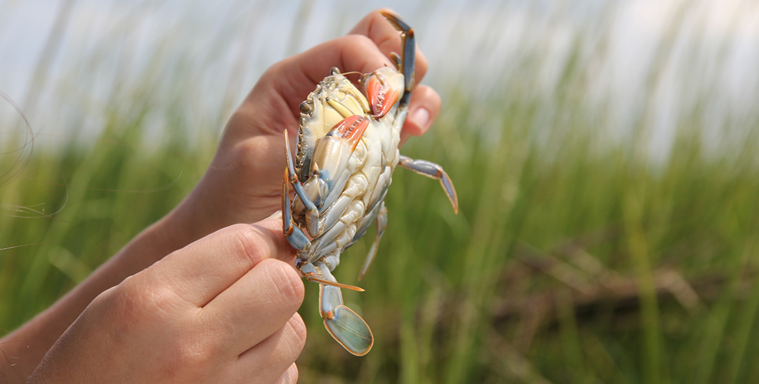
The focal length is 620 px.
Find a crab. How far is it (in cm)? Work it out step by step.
Position in the image: (349, 178)
Edge pixels: (328, 330), (382, 11)
Span in pixels = √((382 - 328)² + (330 - 11)²) = 324 px
Actual span ≈ 13.0 cm
Depth = focal length × actual span / span in pixels = 620 × 13.0 / 324 = 24.9 cm
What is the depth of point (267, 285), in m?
0.226
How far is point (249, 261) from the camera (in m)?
0.229
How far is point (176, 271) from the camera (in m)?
0.224
